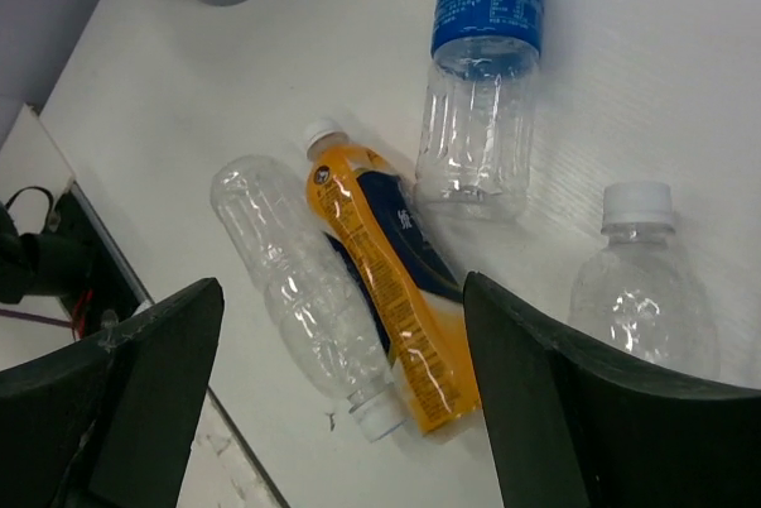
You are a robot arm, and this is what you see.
[INFO] distance from fingertips to the blue-label bottle at (x=483, y=66) (centimetres): 19.3
[INFO] pixel of the ribbed bottle: (x=294, y=274)
[INFO] orange bottle position in the image: (x=395, y=293)
